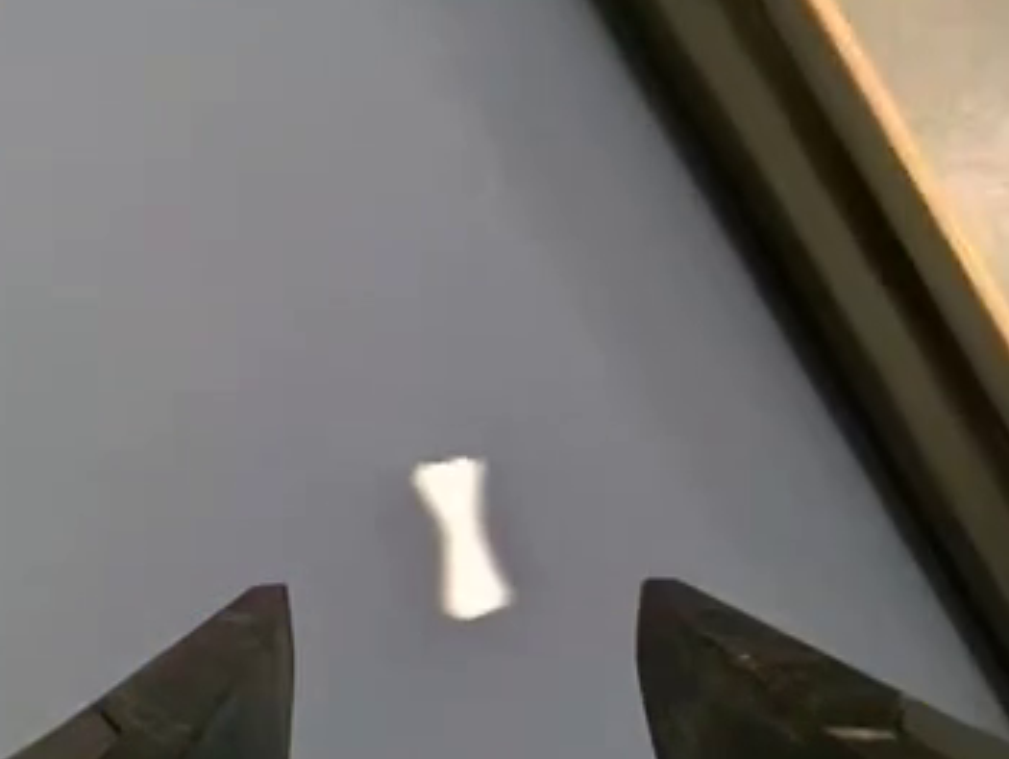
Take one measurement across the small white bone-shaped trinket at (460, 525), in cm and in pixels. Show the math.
Real size ≈ 2.6 cm
Opposite edges: (447, 459), (478, 615)
Size in the image = √((478 − 447)² + (615 − 459)²) = 159 px
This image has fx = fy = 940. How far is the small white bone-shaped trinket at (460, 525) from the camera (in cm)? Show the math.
Depth = focal length × real size ÷ size in the image = 940 × 2.6 ÷ 159 = 15.4 cm
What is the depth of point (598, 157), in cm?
15.3
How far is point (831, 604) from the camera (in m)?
0.16
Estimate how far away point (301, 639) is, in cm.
15.2
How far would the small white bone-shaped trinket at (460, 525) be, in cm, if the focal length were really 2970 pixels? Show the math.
Depth = focal length × real size ÷ size in the image = 2970 × 2.6 ÷ 159 = 48.6 cm
